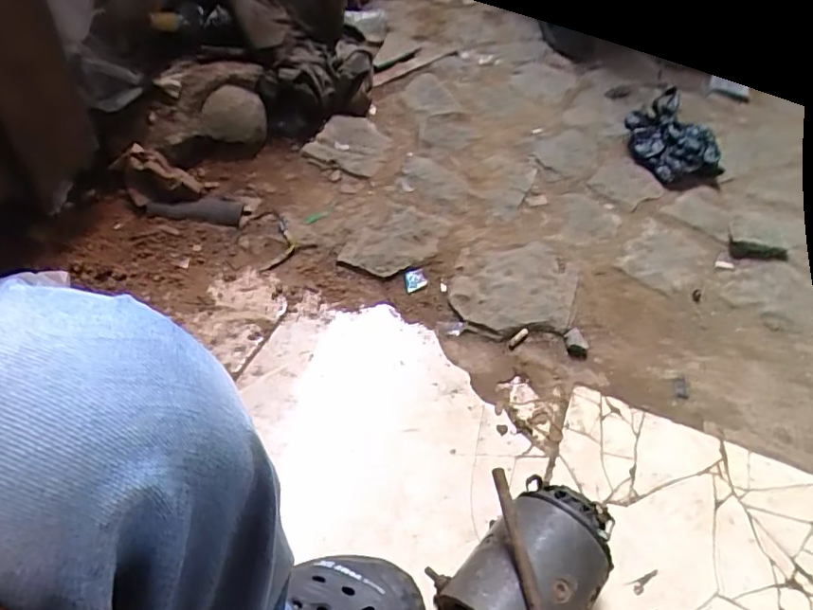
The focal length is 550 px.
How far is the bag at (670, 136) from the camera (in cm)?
97.5
